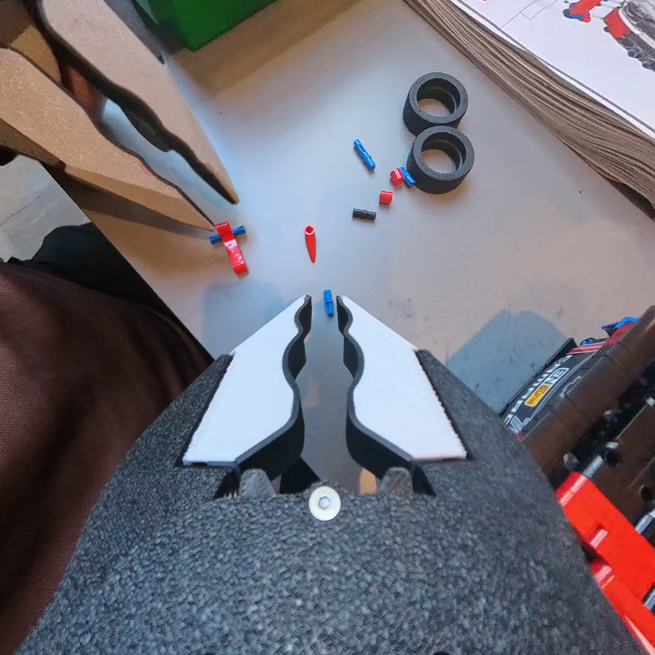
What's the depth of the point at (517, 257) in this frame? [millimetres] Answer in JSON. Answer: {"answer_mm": 188}
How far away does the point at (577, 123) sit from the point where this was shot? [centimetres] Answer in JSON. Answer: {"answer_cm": 19.1}
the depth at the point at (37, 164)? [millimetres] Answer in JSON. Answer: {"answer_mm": 939}
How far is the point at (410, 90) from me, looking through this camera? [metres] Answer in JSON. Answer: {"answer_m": 0.191}
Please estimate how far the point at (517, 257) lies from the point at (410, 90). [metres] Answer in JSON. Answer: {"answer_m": 0.137}
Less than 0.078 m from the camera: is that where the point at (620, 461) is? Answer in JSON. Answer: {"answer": false}
